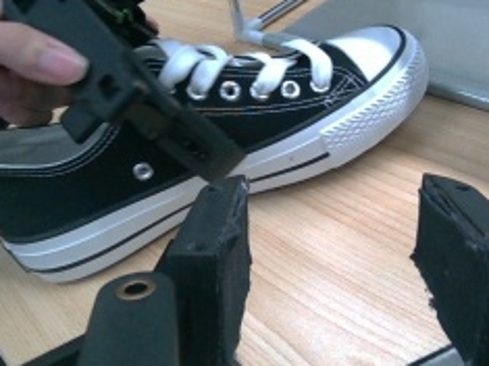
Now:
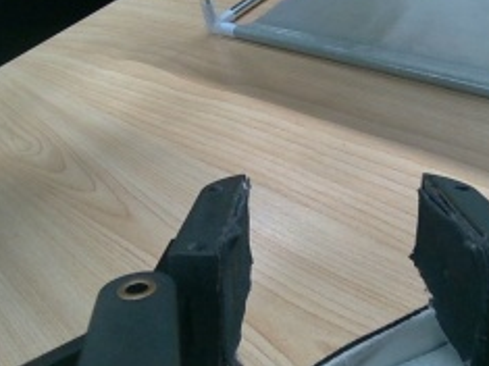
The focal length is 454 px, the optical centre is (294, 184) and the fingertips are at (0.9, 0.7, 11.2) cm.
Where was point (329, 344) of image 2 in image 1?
[361, 359]
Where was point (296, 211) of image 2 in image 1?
[326, 224]
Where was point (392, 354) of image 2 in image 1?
out of view
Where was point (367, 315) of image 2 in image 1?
[397, 332]
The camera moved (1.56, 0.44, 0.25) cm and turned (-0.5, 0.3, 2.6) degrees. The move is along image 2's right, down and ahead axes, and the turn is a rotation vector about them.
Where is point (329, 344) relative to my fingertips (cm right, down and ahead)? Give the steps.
Same point in image 1: (361, 359)
Lens distortion: small
Corrected for the turn = (361, 359) rotated by (0.5, -0.3, -2.6) degrees = (366, 351)
Shift in x = 366 − 329 = 37 px
Pixels from centre = 366 − 294 = 72 px
Depth = (focal length × move right − pixels from centre × move ahead) ÷ shift = (454 × 1.56 − 72 × 0.25) ÷ 37 = (708.24 − 18) ÷ 37 = 690.24 ÷ 37 = 18.7 cm
Right of the camera = (x − centre x) × depth ÷ focal length = (329 − 294) × 18.7 ÷ 454 = 1.4 cm
Down from the camera = (y − centre y) × depth ÷ focal length = (344 − 184) × 18.7 ÷ 454 = 6.6 cm
Offset = (right, down, depth) − fingertips = (1.4, 6.6, 18.7) − (0.9, 0.7, 11.2) = (0.5, 5.9, 7.5) cm
Between the fingers? no
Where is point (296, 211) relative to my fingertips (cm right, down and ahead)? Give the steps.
Same point in image 1: (326, 224)
Lens distortion: small
Corrected for the turn = (326, 224) rotated by (0.5, -0.3, -2.6) degrees = (325, 219)
Shift in x = 325 − 296 = 29 px
Pixels from centre = 325 − 294 = 31 px
Depth = (focal length × move right − pixels from centre × move ahead) ÷ shift = (454 × 1.56 − 31 × 0.25) ÷ 29 = (708.24 − 7.75) ÷ 29 = 700.49 ÷ 29 = 24.2 cm
Right of the camera = (x − centre x) × depth ÷ focal length = (296 − 294) × 24.2 ÷ 454 = 0.1 cm
Down from the camera = (y − centre y) × depth ÷ focal length = (211 − 184) × 24.2 ÷ 454 = 1.4 cm
Offset = (right, down, depth) − fingertips = (0.1, 1.4, 24.2) − (0.9, 0.7, 11.2) = (-0.8, 0.7, 13.0) cm
Between the fingers? no
